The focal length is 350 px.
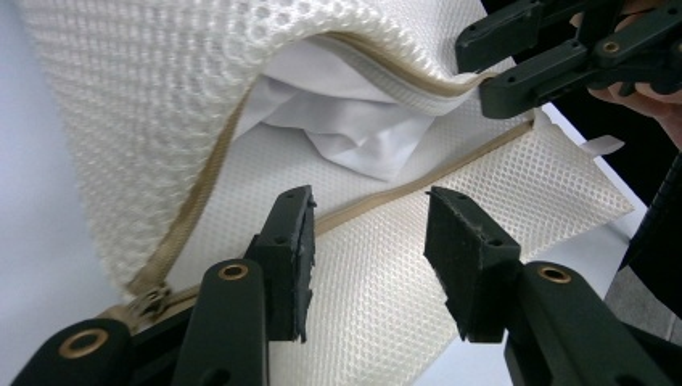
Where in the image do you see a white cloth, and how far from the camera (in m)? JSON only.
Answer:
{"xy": [346, 127], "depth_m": 0.179}

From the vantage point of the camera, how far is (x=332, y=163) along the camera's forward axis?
0.209m

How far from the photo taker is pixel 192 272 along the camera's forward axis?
151 mm

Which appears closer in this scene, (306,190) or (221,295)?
(221,295)

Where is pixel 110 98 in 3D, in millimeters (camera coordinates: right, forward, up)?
(-58, 87, 24)

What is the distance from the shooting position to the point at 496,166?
0.225m

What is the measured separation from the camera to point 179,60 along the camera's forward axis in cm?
7.5

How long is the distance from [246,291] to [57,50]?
0.090 m

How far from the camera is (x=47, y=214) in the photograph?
0.138 m

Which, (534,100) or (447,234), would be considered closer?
(447,234)

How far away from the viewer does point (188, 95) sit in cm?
7.4

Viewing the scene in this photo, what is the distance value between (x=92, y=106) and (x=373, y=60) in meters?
0.079

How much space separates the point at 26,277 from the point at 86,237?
2.2 cm

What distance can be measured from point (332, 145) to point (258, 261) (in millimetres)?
129

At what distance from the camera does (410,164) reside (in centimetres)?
23.0

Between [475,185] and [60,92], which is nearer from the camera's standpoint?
[60,92]

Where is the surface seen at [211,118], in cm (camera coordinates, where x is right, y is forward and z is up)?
(-2.8, 7.4, 1.6)

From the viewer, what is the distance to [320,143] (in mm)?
199
